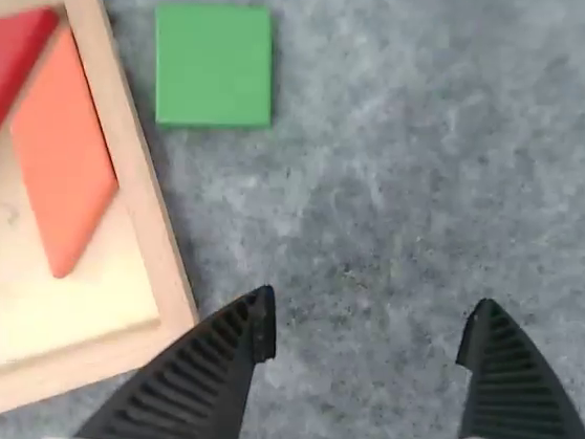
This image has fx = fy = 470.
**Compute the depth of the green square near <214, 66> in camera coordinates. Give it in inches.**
5.9in.

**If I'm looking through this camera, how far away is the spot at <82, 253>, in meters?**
0.152m.

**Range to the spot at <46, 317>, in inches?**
5.9in.

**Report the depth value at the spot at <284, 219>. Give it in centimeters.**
15.6cm.

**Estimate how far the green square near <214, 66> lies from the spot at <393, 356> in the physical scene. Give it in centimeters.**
11.0cm.

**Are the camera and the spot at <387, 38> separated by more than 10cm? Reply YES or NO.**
YES.

